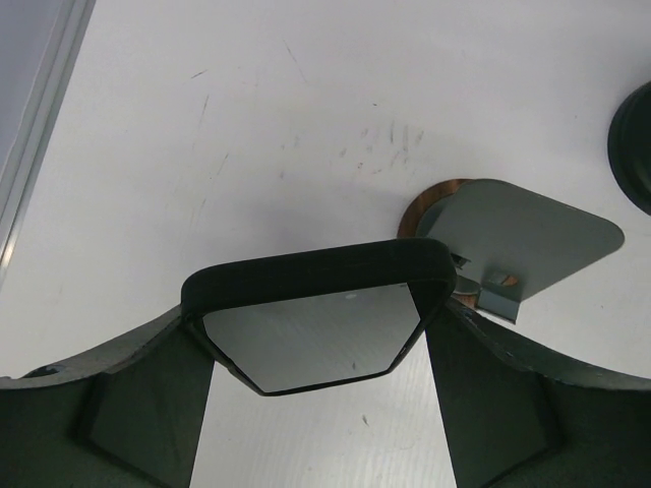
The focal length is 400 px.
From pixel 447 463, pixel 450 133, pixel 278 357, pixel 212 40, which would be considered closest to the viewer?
pixel 278 357

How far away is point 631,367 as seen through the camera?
268mm

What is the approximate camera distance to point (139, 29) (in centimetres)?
32.3

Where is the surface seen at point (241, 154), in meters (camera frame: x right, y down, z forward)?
(-0.066, -0.074, 0.305)

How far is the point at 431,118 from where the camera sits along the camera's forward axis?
0.30m

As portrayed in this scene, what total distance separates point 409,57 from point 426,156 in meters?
0.08

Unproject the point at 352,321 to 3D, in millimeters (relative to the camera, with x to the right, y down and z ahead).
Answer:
(8, 22, 123)

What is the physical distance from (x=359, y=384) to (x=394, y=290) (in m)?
0.19

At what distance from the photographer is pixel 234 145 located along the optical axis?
0.31 m

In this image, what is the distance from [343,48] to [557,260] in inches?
8.93

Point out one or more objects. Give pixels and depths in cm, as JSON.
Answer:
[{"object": "phone", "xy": [304, 345], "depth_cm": 13.6}]

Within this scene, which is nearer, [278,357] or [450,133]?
[278,357]

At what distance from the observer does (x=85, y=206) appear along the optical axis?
309 mm

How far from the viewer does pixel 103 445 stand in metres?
0.07

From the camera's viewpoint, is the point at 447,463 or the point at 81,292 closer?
the point at 447,463

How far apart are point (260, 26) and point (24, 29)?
0.724ft

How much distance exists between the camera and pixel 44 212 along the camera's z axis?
31.1cm

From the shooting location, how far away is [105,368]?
0.07 metres
